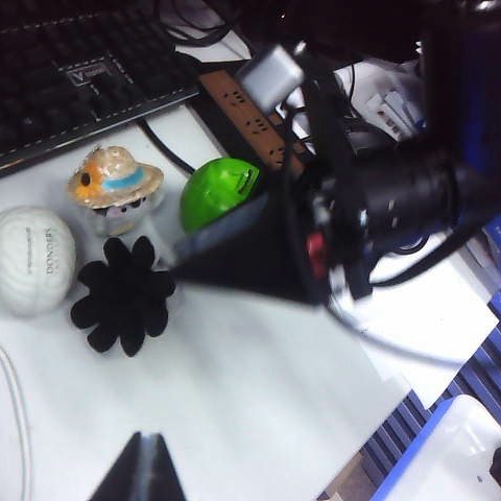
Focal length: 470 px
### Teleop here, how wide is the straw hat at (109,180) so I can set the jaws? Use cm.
4.8 cm

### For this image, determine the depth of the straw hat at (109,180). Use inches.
13.7 in

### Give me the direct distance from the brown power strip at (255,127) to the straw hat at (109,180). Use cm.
21.8 cm

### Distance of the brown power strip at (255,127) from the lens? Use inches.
19.9 in

